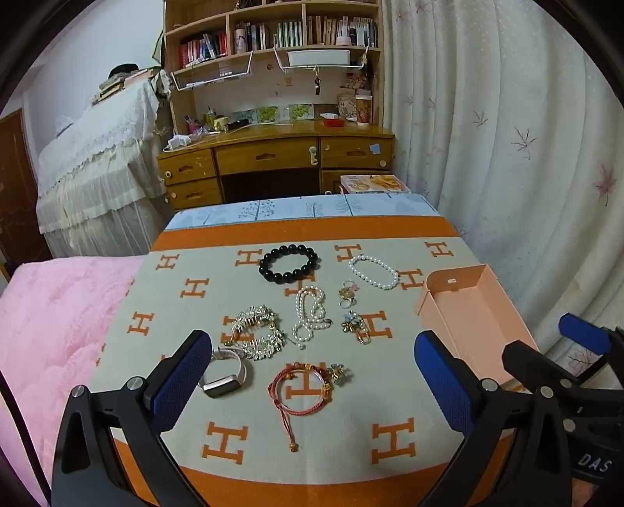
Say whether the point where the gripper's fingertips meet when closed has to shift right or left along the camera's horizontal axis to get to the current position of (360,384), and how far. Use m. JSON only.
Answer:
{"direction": "right", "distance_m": 0.055}

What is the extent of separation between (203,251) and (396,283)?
1.149ft

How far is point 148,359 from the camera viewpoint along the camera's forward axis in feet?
0.846

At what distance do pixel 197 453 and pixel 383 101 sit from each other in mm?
1422

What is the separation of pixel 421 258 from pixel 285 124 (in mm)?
1200

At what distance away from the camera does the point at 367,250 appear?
409 millimetres

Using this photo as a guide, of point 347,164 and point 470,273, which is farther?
point 347,164

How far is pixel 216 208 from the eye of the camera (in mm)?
569

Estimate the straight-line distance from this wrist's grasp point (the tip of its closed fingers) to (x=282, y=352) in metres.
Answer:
0.163

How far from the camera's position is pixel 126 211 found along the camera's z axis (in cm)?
104.5

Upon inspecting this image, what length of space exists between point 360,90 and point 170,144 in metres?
1.121

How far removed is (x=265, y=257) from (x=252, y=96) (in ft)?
4.557

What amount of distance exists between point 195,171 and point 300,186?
1.782 feet

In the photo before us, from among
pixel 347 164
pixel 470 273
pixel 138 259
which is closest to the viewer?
pixel 470 273

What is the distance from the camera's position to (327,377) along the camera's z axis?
24.6 centimetres

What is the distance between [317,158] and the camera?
102.1cm

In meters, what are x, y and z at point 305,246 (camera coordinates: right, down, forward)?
(-0.009, -0.031, 0.409)

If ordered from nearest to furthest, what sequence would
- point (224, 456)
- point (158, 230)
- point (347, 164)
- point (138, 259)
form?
1. point (224, 456)
2. point (138, 259)
3. point (347, 164)
4. point (158, 230)

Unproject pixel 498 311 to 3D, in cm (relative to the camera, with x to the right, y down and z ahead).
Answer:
(27.5, 6.9, 26.8)

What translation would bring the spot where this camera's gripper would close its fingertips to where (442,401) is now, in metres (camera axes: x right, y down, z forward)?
(0.051, 0.018, -0.059)

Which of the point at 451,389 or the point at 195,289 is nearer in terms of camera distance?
the point at 451,389

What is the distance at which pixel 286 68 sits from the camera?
36.13 inches

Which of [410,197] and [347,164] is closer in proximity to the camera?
[410,197]

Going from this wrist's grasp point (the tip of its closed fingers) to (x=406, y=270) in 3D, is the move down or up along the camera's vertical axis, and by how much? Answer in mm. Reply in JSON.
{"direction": "up", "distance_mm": 25}

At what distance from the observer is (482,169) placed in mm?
472

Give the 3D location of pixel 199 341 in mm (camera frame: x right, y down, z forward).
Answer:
(-48, 33, 91)

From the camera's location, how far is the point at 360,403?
0.724 feet
